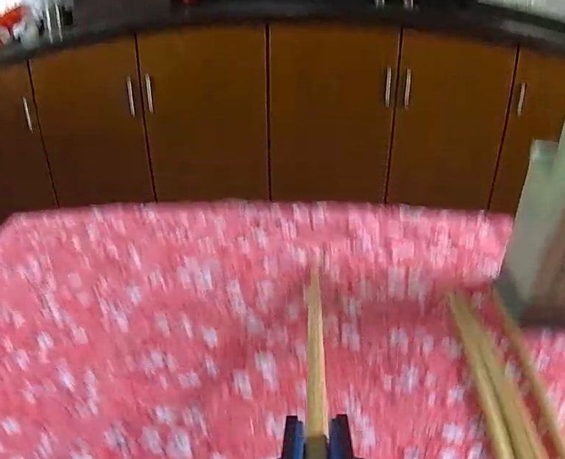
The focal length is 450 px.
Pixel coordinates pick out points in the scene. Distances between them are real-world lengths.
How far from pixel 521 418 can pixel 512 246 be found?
11.9cm

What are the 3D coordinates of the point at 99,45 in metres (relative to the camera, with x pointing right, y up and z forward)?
(-0.539, 0.568, 1.179)

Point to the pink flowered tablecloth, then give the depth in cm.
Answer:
(63,392), 21.5 cm

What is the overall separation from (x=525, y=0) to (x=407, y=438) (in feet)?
6.563

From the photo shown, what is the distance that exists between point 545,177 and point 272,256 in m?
0.192

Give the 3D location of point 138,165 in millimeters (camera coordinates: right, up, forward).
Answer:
(-457, 219, 1383)

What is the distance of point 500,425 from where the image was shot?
0.188m

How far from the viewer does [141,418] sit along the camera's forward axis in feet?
0.663

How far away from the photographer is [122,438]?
0.626 feet

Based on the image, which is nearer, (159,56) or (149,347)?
(149,347)

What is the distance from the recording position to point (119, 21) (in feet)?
4.197

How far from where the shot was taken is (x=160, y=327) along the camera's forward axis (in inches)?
10.24

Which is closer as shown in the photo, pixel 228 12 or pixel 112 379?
pixel 112 379

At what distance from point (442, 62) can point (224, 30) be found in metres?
0.626

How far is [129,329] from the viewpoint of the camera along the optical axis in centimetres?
25.9

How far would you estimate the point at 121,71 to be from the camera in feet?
4.021

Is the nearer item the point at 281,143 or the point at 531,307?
the point at 531,307

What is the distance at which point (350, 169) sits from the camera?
4.577 ft

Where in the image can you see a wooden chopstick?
(314,348)
